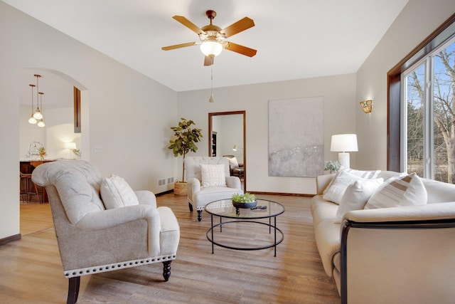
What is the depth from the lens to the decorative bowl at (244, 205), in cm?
238.5
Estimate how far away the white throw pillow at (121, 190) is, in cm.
179.2
